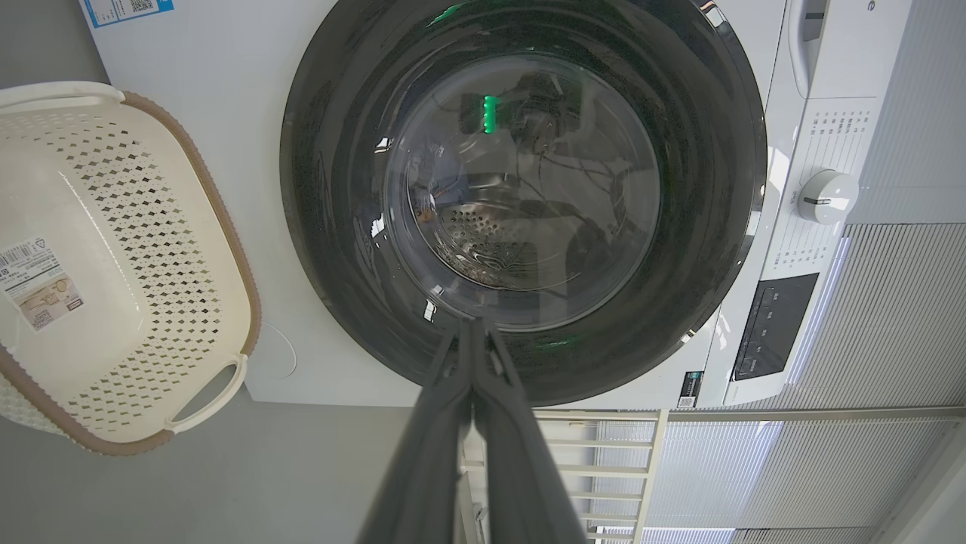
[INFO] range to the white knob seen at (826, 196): 32.0 cm.
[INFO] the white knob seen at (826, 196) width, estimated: 4.7 cm.
